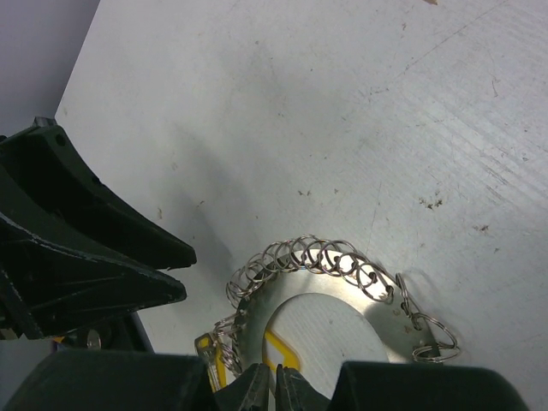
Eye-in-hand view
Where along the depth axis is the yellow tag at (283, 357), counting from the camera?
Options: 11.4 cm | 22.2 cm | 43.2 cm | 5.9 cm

22.2 cm

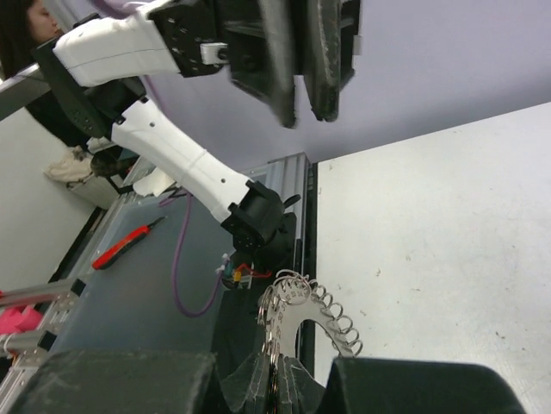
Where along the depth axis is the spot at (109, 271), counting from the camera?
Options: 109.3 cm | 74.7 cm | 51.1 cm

74.7 cm

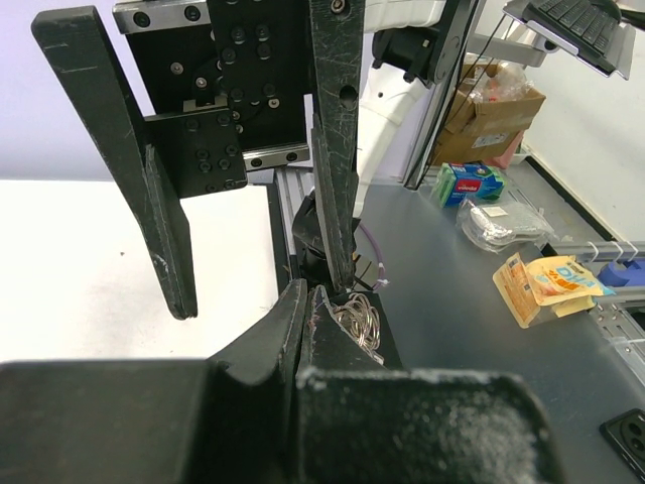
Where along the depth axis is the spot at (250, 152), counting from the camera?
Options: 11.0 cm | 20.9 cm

20.9 cm

